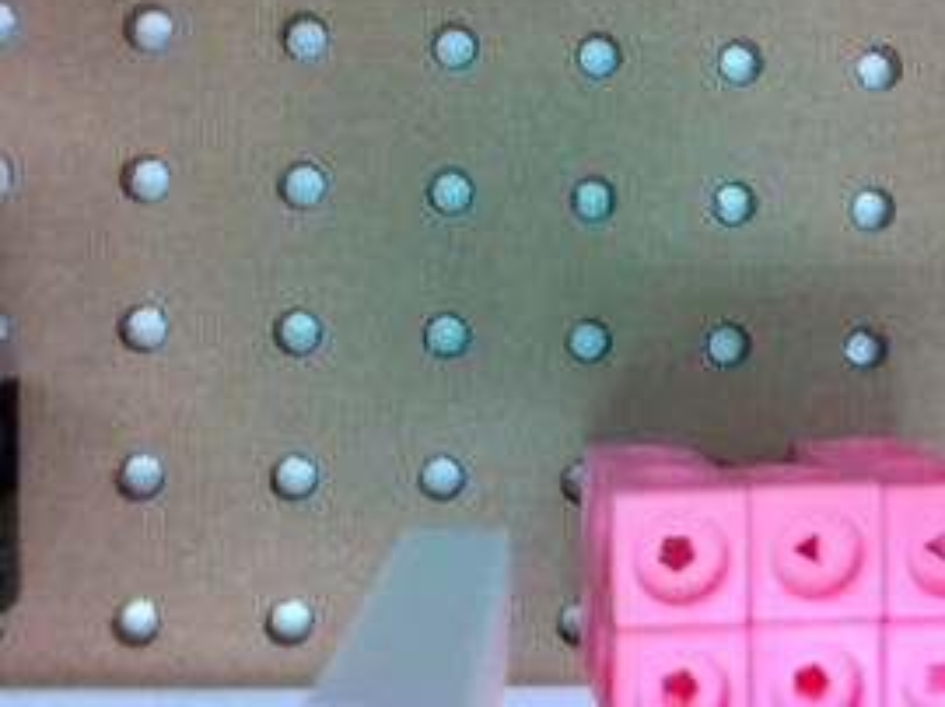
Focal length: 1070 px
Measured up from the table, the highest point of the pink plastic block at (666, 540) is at 3.9 centimetres.
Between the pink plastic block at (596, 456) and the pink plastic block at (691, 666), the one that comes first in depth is the pink plastic block at (691, 666).
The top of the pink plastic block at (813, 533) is 3.9 centimetres above the table.
